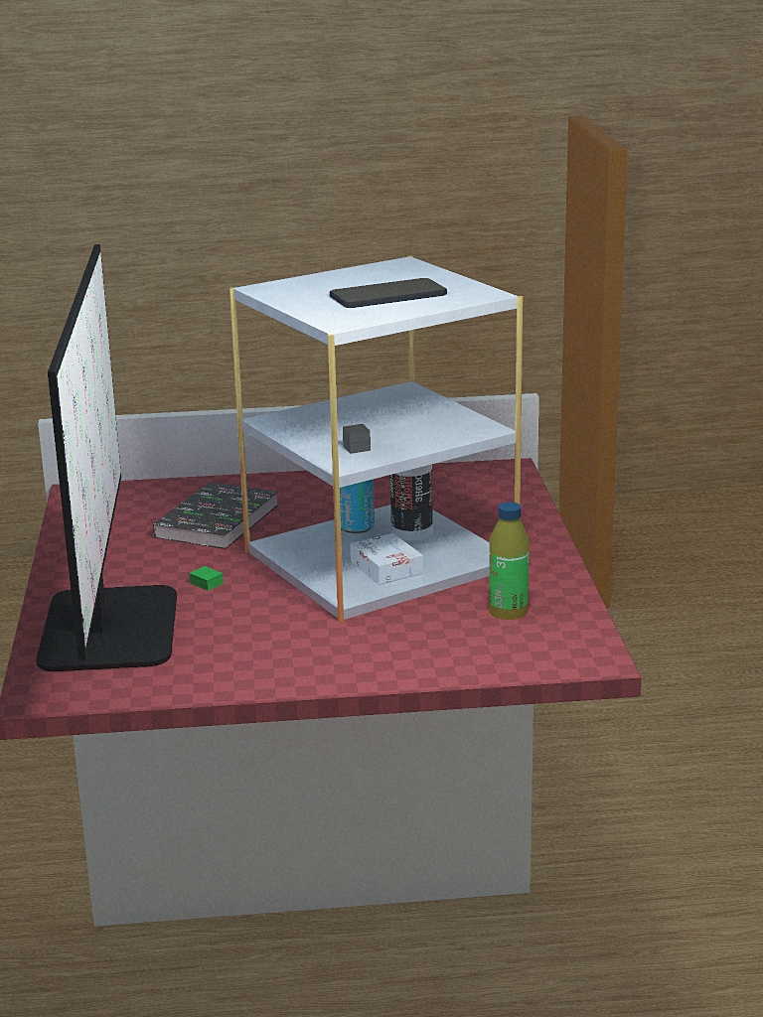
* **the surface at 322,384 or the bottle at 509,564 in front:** the bottle at 509,564
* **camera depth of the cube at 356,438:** 7.0 ft
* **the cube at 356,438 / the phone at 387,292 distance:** 0.6 ft
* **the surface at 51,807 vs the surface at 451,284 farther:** the surface at 51,807
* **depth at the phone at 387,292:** 7.0 ft
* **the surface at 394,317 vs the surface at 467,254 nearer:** the surface at 394,317
